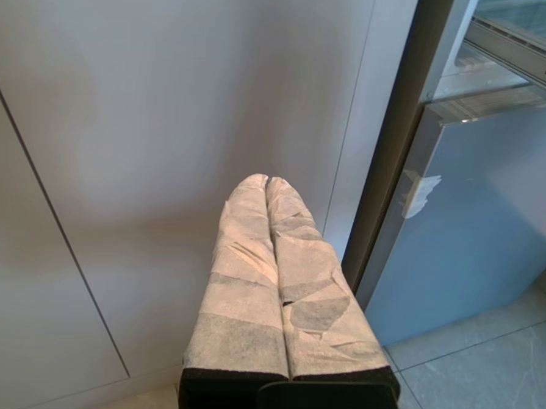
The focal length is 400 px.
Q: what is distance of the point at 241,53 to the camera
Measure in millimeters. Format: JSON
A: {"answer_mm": 498}
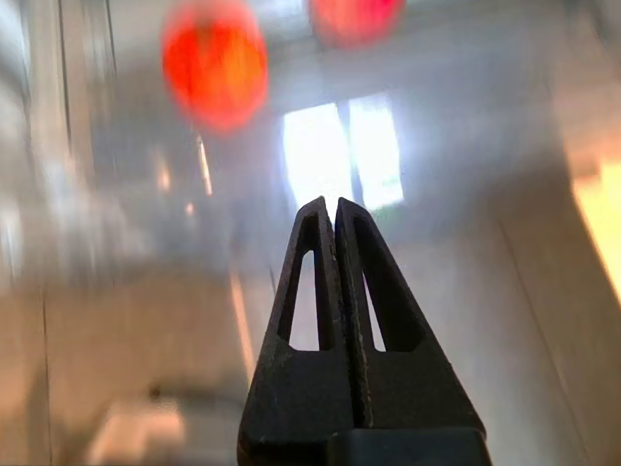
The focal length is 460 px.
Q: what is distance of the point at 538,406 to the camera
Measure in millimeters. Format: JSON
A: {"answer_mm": 1065}
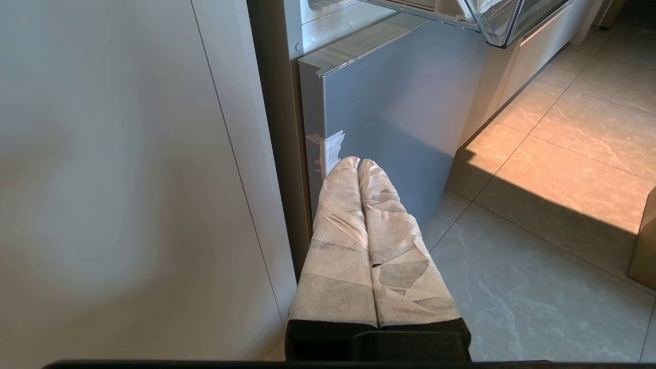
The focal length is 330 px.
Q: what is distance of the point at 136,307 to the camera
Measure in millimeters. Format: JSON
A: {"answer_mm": 488}
